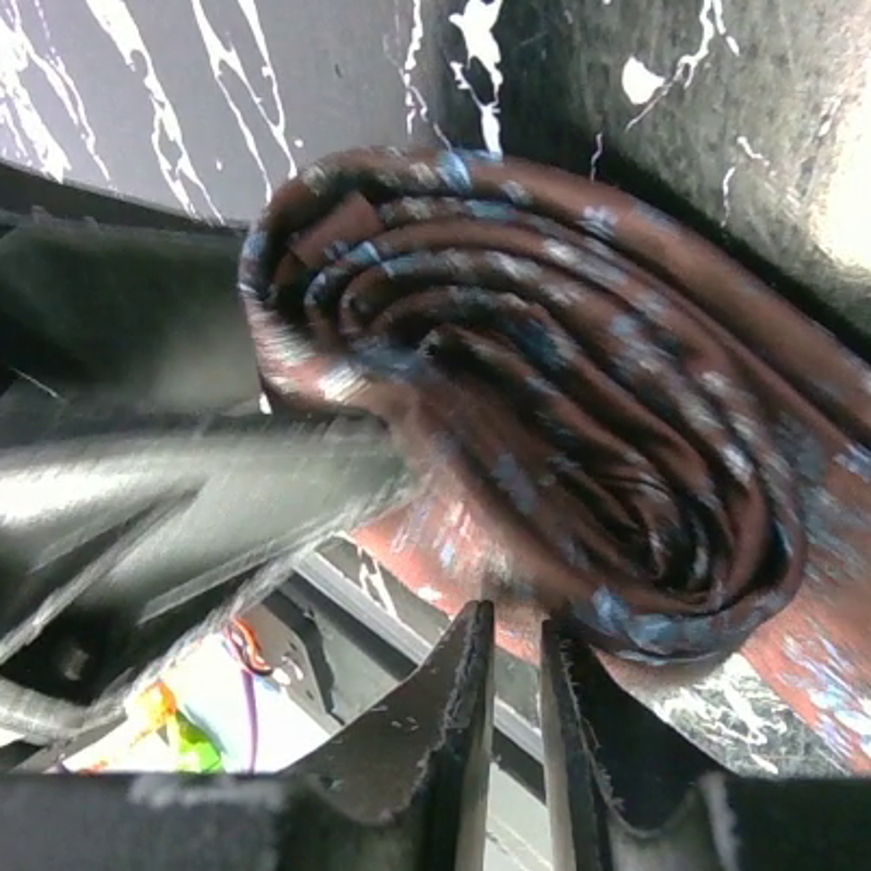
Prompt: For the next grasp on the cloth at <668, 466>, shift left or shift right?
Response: Right

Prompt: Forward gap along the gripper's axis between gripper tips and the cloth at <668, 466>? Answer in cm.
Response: 0.9 cm

